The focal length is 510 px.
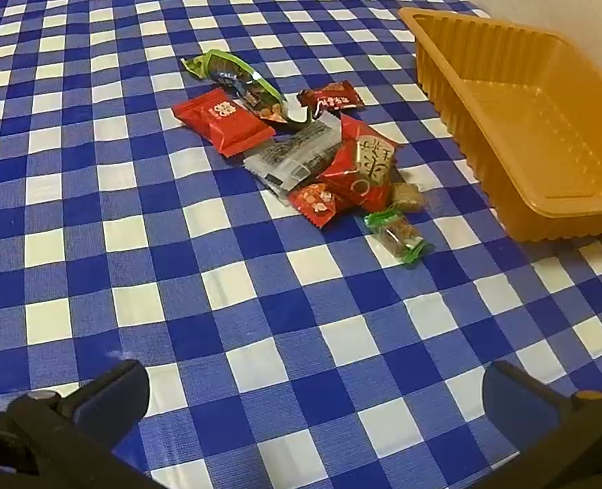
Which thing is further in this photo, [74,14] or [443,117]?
[74,14]

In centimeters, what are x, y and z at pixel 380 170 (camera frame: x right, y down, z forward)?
(5.2, -4.8, 32.8)

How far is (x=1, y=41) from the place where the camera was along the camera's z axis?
17.77 inches

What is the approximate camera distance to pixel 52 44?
0.455 meters

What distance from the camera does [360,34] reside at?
1.736 feet

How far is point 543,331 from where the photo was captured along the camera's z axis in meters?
0.304

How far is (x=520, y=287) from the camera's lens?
325mm

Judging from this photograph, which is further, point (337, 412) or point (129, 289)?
point (129, 289)

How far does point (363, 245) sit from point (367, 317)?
0.181ft

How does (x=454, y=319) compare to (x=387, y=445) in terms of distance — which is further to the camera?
(x=454, y=319)

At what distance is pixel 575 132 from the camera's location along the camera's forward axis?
0.466m

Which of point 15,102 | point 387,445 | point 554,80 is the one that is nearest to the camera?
point 387,445

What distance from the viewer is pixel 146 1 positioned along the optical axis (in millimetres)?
530

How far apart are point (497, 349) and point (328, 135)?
0.192m

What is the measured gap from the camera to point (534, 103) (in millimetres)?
492

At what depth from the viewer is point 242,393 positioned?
25.7 centimetres

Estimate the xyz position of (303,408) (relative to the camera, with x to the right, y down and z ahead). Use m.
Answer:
(0.001, 0.085, 0.256)

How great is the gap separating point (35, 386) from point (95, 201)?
14.0cm

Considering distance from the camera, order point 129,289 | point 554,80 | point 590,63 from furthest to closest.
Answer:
point 554,80
point 590,63
point 129,289

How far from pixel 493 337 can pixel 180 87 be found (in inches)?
12.76

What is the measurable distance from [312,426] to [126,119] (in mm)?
282

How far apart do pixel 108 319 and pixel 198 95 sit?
22.6 centimetres

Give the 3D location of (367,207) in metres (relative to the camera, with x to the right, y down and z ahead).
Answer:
(0.044, -0.024, 0.335)
